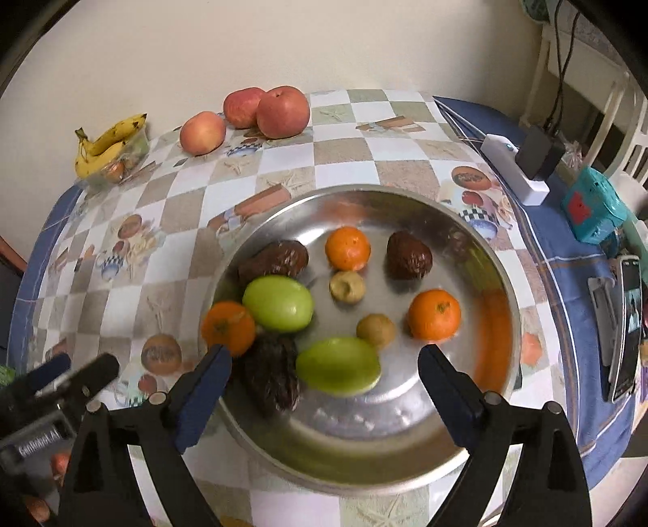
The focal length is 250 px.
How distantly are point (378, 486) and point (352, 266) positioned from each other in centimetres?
15.4

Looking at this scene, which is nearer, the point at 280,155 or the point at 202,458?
the point at 202,458

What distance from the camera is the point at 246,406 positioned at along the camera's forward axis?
0.147 m

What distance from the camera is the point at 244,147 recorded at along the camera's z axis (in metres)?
0.301

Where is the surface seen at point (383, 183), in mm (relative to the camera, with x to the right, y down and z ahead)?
(62, -98, 237)

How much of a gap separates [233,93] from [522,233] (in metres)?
0.445

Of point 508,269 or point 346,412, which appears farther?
point 508,269

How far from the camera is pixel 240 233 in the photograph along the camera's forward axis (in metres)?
0.233

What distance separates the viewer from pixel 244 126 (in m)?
0.328

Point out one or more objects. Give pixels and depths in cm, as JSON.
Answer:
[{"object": "bowl", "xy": [405, 458], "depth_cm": 12.6}]

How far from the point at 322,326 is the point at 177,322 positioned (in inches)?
5.23

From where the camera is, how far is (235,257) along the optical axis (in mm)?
186

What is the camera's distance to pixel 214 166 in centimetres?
28.5

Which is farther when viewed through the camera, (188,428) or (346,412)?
(346,412)

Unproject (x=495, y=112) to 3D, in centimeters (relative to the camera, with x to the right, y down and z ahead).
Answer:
(36.7, -35.2, 34.2)

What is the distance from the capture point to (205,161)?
0.979 ft

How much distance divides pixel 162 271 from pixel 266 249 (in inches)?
5.25

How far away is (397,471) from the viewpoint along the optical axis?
0.116m
